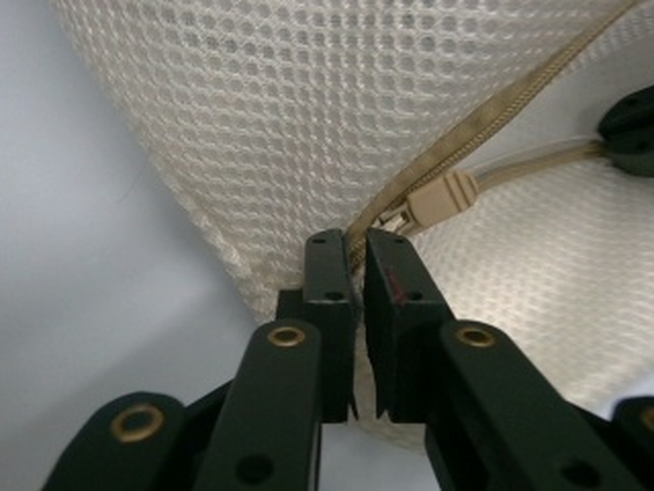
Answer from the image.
[INFO] greater camera distance (the spot at x=534, y=228, the spot at x=178, y=117): the spot at x=534, y=228
[INFO] the beige zipper slider @ x=438, y=201 depth estimate: 4.2 in
[INFO] the spot at x=405, y=467 depth (from camera): 4.4 in
[INFO] viewer distance to the spot at x=278, y=88: 3.7 in
[INFO] sensor-to-spot at x=610, y=84 distance: 6.2 in
[INFO] viewer distance to the spot at x=350, y=193: 3.8 in
